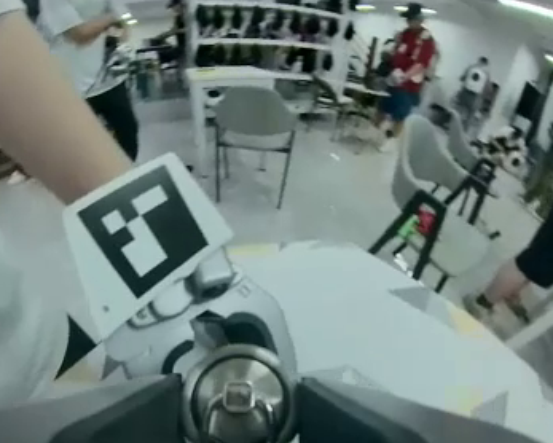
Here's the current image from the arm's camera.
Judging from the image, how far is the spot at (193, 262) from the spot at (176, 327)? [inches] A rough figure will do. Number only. 2
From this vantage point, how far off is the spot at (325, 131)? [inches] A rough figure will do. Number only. 119
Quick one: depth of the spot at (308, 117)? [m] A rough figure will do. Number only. 3.27
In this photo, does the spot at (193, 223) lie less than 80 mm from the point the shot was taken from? no
